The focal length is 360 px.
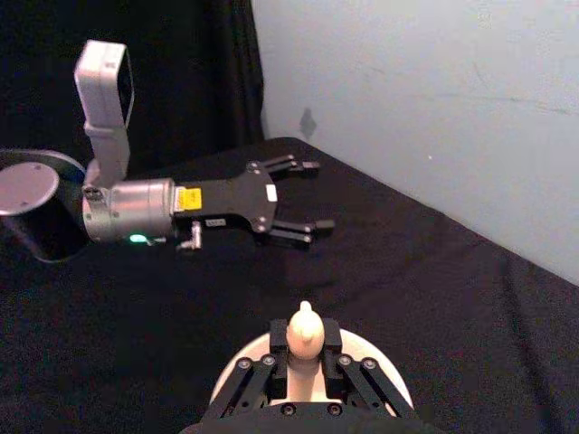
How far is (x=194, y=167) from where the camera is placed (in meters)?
0.750

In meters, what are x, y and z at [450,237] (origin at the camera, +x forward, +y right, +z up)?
(0.474, 0.217, -0.027)

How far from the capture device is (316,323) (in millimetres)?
141

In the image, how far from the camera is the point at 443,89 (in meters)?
0.464

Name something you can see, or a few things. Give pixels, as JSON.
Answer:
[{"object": "cup", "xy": [391, 381]}]

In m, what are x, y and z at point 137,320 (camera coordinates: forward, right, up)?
(0.394, -0.167, -0.115)

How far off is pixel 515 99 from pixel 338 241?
10.42 inches

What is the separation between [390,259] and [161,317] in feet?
0.926

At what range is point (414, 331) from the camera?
1.166ft

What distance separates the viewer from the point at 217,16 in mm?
825

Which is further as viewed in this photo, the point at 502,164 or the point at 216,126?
the point at 216,126

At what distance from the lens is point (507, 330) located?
1.136 ft

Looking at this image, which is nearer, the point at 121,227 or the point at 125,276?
the point at 121,227

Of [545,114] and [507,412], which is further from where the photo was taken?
[545,114]

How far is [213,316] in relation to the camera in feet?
1.291

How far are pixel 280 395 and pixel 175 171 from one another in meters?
0.674

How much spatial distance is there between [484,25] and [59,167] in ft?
1.530

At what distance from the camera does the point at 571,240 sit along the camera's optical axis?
0.385 meters
